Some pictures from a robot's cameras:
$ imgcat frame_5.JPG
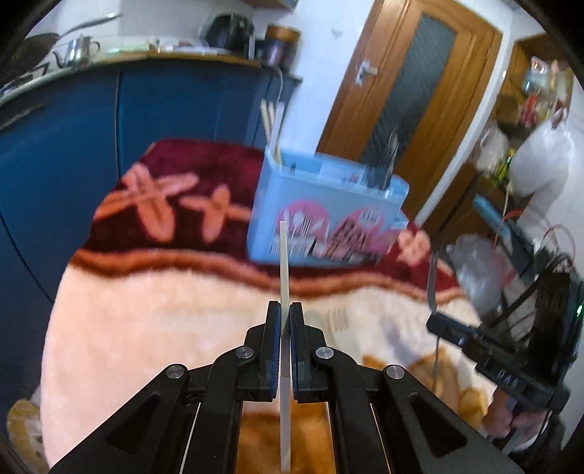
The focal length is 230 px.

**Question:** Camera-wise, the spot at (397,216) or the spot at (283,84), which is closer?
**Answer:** The spot at (397,216) is nearer.

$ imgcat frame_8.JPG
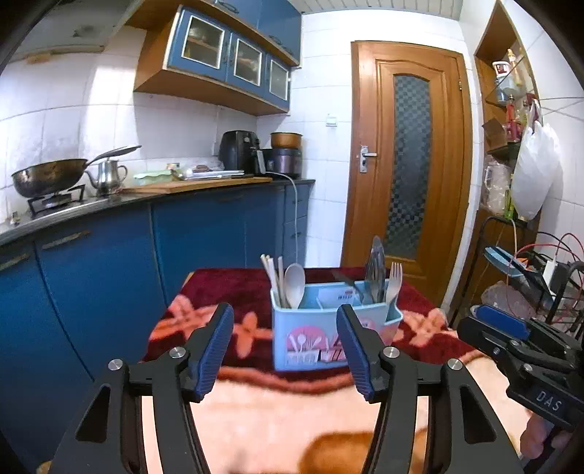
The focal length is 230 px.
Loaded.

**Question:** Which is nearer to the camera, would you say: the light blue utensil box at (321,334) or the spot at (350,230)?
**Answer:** The light blue utensil box at (321,334) is nearer.

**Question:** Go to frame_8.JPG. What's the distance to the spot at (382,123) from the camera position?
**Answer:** Around 46.8 inches.

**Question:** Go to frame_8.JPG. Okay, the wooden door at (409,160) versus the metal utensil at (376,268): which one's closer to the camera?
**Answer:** I'd say the metal utensil.

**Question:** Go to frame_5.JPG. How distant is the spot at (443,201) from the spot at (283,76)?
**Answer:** Best guess: 48.7 inches.

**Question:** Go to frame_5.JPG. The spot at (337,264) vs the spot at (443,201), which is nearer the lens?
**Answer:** Pretty sure it's the spot at (337,264).

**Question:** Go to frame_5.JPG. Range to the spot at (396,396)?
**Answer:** About 2.1 inches.

